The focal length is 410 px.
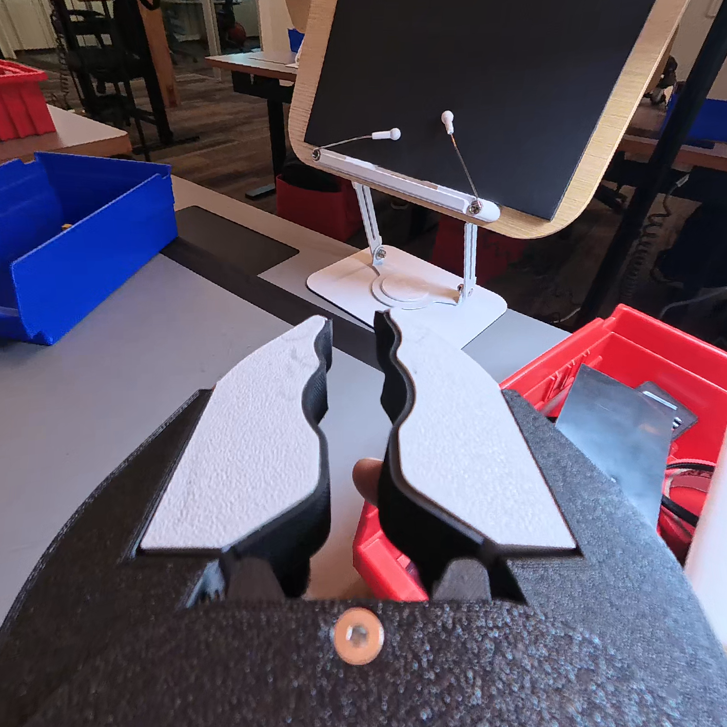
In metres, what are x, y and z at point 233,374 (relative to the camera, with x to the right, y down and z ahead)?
(-0.032, 0.002, 0.099)

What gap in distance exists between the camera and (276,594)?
0.058 m

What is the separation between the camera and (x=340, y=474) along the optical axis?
0.340 m

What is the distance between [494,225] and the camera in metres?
0.359

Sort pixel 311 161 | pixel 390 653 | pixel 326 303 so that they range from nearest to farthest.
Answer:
pixel 390 653 → pixel 311 161 → pixel 326 303

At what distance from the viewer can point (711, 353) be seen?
316 millimetres

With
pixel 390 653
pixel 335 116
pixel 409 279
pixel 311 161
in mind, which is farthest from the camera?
pixel 409 279

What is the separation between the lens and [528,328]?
49.4cm

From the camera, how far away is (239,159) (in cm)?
305.9

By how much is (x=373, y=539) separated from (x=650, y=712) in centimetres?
21.3

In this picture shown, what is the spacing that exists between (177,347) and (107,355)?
68 millimetres

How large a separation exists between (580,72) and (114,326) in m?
0.501

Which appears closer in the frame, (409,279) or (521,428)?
(521,428)

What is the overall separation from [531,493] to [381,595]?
204 millimetres

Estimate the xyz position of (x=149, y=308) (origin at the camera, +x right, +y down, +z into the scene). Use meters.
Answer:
(-0.257, -0.068, 0.486)

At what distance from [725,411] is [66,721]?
412 millimetres

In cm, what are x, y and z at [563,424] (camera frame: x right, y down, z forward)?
(13.8, 4.1, 29.3)

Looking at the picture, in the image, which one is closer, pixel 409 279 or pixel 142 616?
pixel 142 616

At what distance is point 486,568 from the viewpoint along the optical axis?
64 mm

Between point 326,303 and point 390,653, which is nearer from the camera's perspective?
point 390,653

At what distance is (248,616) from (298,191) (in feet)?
7.100

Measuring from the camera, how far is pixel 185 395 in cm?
39.0

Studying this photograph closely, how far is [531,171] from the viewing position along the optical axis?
32.9cm
